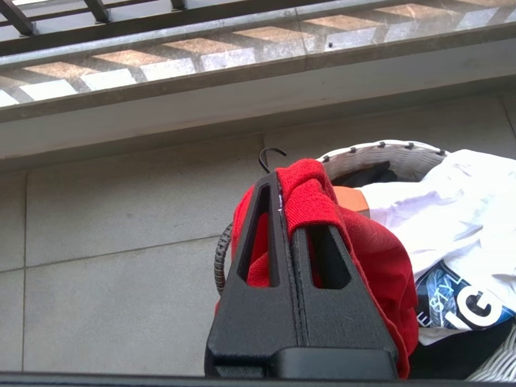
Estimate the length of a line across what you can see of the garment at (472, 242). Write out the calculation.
Actual size ≈ 20.5 cm
Opposite edges: (441, 163), (503, 320)
Apparent size = √((503 − 441)² + (320 − 163)²) = 169 px
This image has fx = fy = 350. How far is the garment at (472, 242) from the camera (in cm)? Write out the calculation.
Distance = focal length × actual size ÷ apparent size = 350 × 20.5 ÷ 169 = 42.5 cm
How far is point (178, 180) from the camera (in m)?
0.873
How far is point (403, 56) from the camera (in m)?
0.671
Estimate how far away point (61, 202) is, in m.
0.875
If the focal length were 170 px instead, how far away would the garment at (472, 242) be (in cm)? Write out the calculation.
Distance = focal length × actual size ÷ apparent size = 170 × 20.5 ÷ 169 = 20.6 cm
